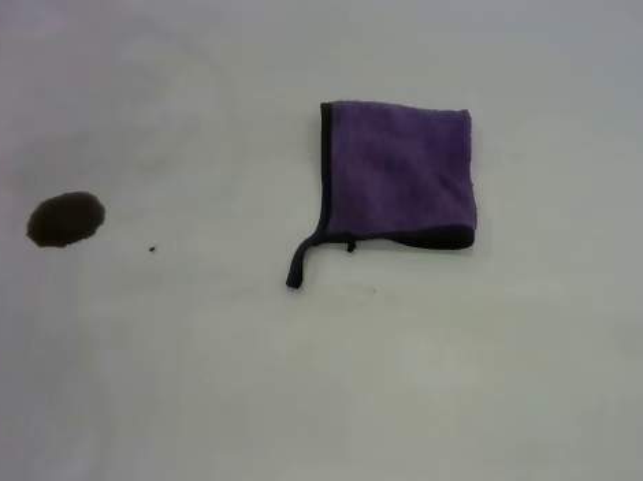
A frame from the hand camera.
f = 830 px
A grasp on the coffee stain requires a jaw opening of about 5 centimeters.
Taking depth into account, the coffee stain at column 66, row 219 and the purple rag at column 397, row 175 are 23 centimeters apart.
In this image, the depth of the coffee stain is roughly 57 centimeters.
